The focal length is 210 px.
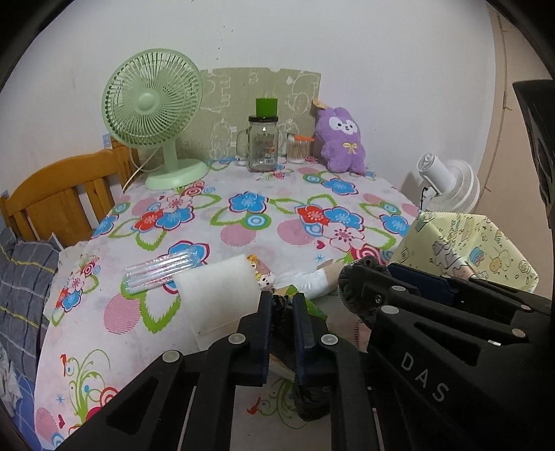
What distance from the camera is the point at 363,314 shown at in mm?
132

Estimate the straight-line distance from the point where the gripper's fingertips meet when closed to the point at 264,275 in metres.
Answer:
0.09

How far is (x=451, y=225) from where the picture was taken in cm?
21.1

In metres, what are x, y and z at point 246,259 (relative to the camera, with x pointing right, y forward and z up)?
(-0.031, 0.196, -0.016)

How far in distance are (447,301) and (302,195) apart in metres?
0.35

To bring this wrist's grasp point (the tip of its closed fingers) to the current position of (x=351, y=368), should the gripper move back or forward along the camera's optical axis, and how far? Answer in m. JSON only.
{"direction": "back", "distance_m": 0.071}

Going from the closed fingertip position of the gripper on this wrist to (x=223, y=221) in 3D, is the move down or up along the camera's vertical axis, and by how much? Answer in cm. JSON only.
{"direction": "up", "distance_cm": 6.9}

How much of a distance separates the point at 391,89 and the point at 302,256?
70.1 cm

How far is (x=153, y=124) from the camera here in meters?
0.31

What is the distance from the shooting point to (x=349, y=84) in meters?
0.51

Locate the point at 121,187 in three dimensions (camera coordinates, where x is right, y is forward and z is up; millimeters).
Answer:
(-493, 515, 172)

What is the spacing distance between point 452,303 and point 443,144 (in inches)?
39.55

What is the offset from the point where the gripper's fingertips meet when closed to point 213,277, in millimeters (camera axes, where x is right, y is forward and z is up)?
(-56, 44, 5)

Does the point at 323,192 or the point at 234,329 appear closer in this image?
the point at 234,329

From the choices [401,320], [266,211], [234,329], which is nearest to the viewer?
[401,320]

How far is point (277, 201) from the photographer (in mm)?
396

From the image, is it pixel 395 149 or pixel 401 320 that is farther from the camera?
pixel 395 149

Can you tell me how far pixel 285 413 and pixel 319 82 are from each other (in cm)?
72.5

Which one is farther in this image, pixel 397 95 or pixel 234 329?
pixel 397 95

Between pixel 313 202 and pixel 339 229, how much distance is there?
0.295 ft

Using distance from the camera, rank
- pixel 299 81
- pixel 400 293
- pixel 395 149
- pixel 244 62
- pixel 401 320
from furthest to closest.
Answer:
pixel 395 149
pixel 299 81
pixel 244 62
pixel 400 293
pixel 401 320

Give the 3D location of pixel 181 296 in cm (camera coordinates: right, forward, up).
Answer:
(-8.2, 16.1, -4.5)

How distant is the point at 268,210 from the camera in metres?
0.37

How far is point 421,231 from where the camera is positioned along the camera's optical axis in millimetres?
191

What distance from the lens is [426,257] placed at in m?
0.18

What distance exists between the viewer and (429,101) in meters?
0.55

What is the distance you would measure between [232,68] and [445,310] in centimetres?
65.2
